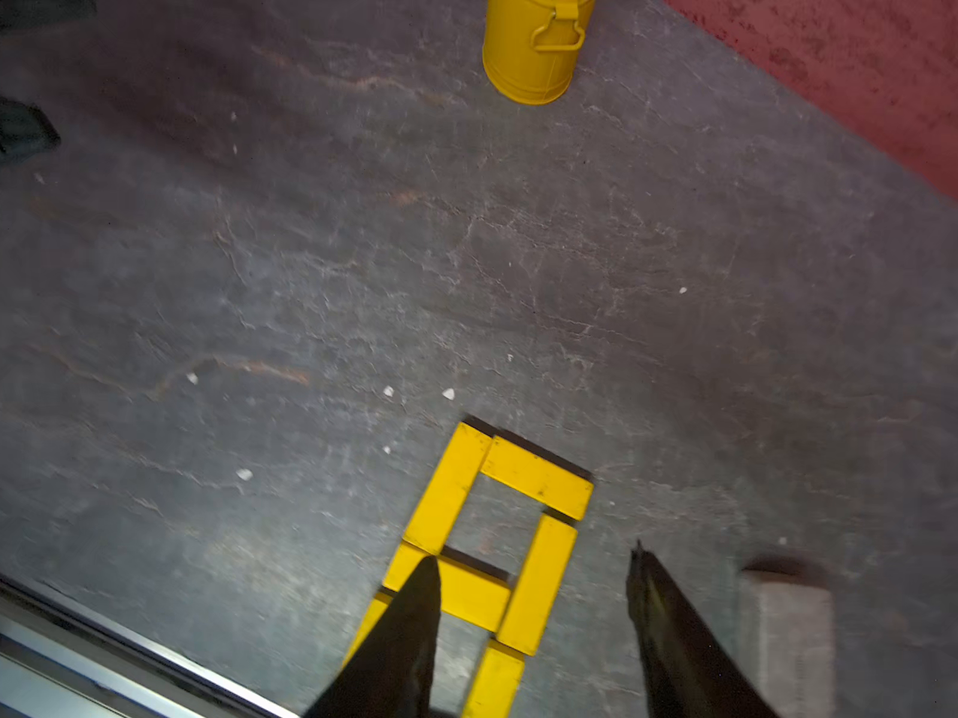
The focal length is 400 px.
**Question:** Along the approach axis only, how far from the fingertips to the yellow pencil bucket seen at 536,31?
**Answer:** roughly 33.8 centimeters

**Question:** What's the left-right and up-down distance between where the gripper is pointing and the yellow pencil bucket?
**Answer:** right by 0.0 centimeters; up by 15.9 centimeters

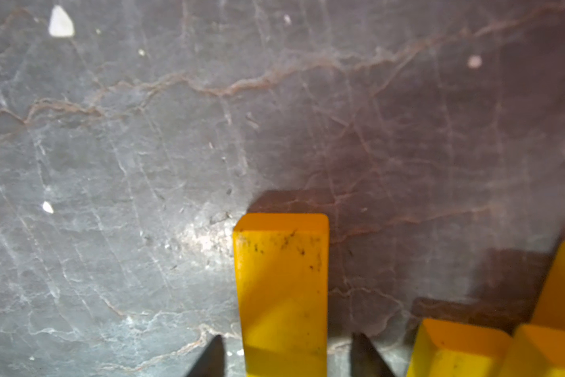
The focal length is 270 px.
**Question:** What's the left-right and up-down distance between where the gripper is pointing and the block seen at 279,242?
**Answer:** left by 0.3 centimeters; up by 4.3 centimeters

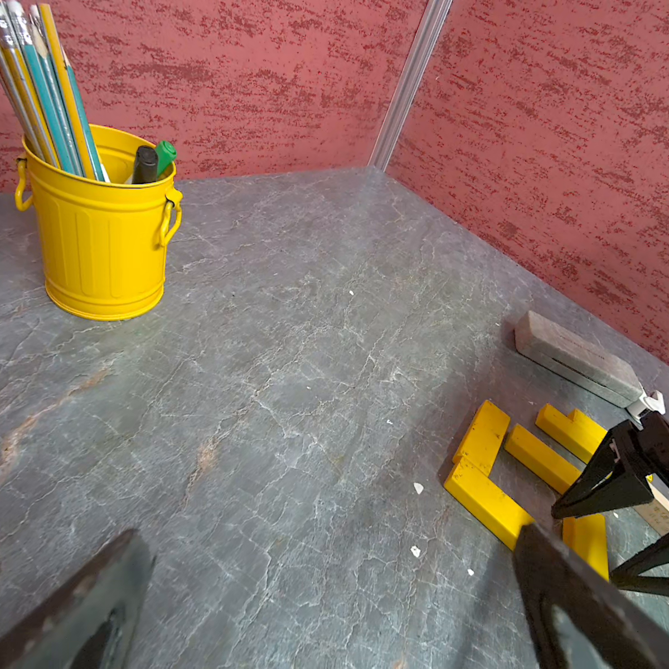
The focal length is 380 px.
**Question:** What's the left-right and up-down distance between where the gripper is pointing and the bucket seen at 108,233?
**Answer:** left by 16.2 centimeters; up by 2.5 centimeters

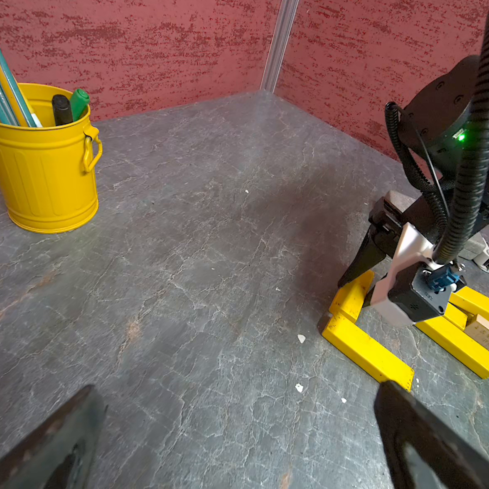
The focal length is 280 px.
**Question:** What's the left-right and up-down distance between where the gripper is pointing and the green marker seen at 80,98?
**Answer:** left by 15.7 centimeters; up by 7.8 centimeters

